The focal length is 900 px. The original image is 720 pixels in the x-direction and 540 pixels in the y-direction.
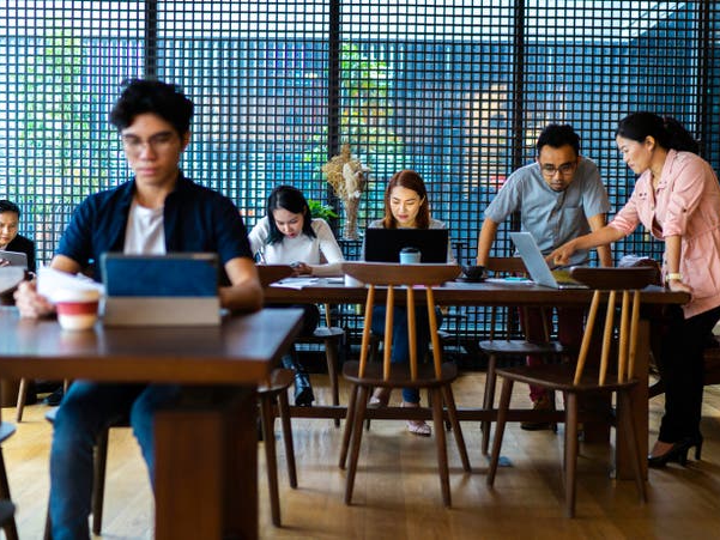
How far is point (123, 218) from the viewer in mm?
2343

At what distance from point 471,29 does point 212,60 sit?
70.7 inches

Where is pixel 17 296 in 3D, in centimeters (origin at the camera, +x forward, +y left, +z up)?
(203, 77, -6)

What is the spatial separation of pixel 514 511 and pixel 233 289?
5.03 feet

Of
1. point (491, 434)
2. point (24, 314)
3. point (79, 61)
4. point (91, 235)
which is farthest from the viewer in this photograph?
point (79, 61)

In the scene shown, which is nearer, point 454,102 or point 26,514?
point 26,514

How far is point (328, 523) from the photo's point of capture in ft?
9.64

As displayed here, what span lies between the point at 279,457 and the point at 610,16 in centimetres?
410

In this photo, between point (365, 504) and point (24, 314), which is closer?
point (24, 314)

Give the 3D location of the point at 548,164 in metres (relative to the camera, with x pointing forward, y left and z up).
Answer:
(4.32, -0.91, 0.51)

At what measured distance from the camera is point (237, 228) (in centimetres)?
232

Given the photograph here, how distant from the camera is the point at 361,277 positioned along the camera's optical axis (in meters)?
3.04

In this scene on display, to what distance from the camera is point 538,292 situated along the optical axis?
326 cm

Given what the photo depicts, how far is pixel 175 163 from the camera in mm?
2352

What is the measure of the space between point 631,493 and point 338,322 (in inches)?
123

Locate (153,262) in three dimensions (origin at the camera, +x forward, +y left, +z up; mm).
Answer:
(1741, 399, 14)

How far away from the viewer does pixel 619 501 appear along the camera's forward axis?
3.23 metres

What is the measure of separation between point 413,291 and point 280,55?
335cm

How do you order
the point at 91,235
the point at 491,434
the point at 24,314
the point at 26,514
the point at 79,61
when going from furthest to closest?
the point at 79,61
the point at 491,434
the point at 26,514
the point at 91,235
the point at 24,314

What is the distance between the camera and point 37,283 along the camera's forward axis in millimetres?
2012

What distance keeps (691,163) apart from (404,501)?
1771 mm

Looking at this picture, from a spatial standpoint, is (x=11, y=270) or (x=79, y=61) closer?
(x=11, y=270)

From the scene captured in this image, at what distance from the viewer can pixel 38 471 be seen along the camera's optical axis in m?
3.52
